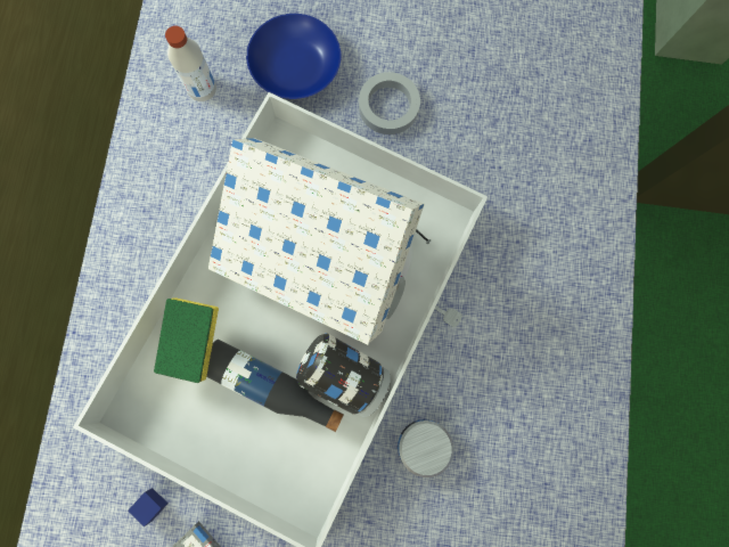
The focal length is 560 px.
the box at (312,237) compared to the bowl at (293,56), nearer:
box
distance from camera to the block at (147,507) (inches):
33
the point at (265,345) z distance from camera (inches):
36
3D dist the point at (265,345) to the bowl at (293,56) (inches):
21
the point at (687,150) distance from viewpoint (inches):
56
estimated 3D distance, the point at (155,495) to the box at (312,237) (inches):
18
